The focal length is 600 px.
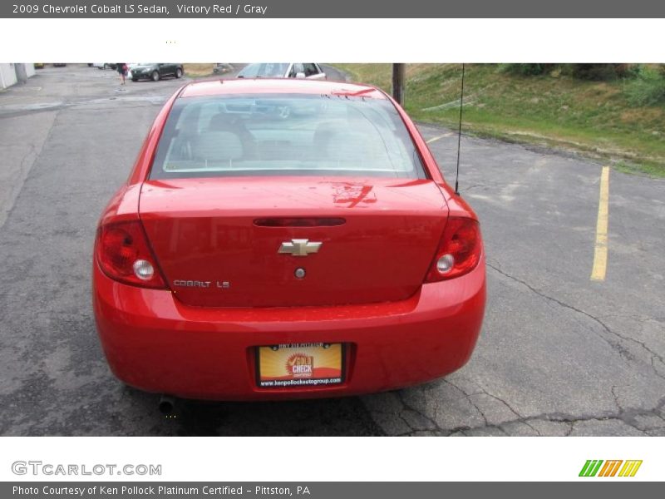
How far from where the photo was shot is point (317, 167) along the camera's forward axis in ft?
9.47

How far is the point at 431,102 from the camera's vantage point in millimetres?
18875

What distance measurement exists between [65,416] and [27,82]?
3281 cm

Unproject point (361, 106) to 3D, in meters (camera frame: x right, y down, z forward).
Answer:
(0.17, -0.83, 3.47)

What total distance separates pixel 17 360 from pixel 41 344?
0.20 meters

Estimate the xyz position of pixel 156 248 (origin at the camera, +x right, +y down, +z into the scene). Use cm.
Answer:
(-70, 0, 239)

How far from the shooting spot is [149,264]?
242cm

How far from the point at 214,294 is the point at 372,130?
138 centimetres

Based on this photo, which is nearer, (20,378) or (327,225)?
(327,225)

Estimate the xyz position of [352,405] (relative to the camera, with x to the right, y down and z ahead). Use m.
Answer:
(0.10, 0.81, 3.13)

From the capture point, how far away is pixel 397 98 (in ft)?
48.6

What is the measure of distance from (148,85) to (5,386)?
30876 mm

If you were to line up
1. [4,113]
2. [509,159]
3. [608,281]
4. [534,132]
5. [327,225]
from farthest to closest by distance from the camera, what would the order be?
1. [4,113]
2. [534,132]
3. [509,159]
4. [608,281]
5. [327,225]

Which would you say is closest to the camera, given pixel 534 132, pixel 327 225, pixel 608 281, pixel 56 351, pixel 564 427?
pixel 327 225

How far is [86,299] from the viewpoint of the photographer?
4.31 metres

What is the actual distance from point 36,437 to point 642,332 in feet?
12.0

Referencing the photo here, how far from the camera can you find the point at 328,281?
244 cm

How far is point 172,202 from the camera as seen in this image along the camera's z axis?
2.45 metres

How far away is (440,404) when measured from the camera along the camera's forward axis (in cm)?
315

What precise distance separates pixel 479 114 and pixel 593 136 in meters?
3.94

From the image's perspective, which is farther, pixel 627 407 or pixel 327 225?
pixel 627 407

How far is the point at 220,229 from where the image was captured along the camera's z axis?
2.35 metres

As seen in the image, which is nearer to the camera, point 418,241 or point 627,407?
point 418,241
